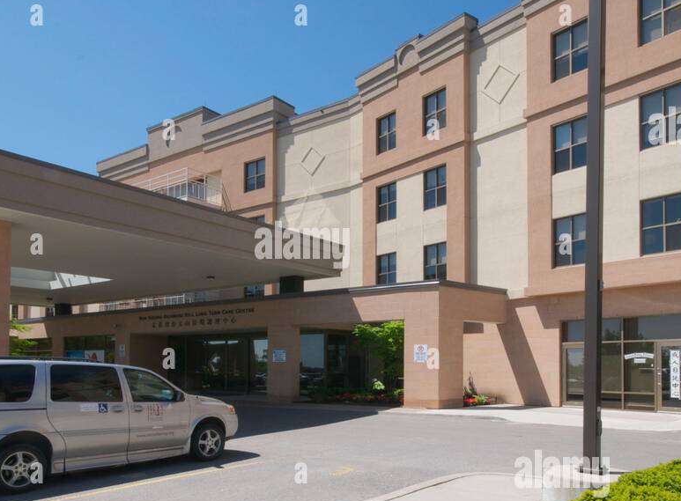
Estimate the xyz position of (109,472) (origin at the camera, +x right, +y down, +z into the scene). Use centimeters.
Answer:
(-356, 342, 985)

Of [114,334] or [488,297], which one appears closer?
[488,297]

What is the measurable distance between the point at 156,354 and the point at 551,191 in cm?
2038

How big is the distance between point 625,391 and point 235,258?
13889 mm

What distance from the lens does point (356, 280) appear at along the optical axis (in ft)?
106

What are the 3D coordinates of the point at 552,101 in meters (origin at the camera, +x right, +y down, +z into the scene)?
(7.78, -5.45, 25.23)

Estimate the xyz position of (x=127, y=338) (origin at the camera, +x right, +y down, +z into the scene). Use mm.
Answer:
(-10601, 4377, 32117)

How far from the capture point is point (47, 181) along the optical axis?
1448 centimetres

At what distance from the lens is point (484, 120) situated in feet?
91.4

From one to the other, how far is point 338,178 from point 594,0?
87.8ft

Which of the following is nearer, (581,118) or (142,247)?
(142,247)

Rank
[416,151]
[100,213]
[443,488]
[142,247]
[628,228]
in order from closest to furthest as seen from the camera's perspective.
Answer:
[443,488] < [100,213] < [142,247] < [628,228] < [416,151]

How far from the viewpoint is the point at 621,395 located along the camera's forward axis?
2291cm

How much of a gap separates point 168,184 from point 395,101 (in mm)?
15182

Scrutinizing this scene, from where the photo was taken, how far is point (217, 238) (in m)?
19.0

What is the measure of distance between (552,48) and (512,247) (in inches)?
297

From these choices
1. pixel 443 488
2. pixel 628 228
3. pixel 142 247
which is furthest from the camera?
pixel 628 228

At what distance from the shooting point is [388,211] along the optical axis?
31392mm

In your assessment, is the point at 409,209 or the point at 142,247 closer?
the point at 142,247

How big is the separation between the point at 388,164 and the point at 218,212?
13894 mm

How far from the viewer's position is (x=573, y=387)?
24048 mm

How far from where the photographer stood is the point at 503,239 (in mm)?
26657

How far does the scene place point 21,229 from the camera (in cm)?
1622
